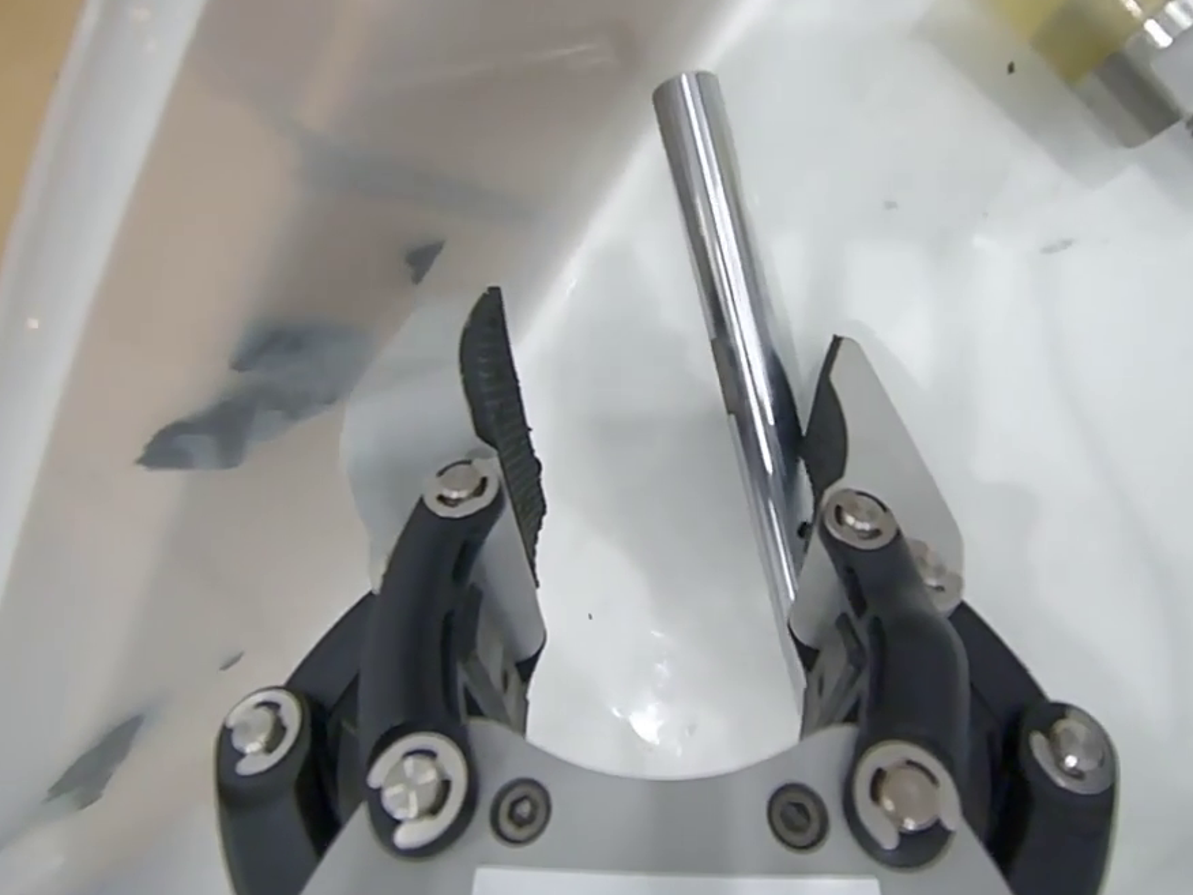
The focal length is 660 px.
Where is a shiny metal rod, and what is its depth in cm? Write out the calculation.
Pixel: (722, 284)
Endpoints: (681, 73), (790, 533)
Apparent size = sqrt((790 - 681)^2 + (533 - 73)^2) = 473 px
True size: about 9.3 cm
Depth = focal length * true size / apparent size = 660 * 9.3 / 473 = 13.0 cm
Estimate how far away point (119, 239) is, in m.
0.071
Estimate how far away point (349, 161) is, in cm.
9.2
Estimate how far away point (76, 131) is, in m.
0.065
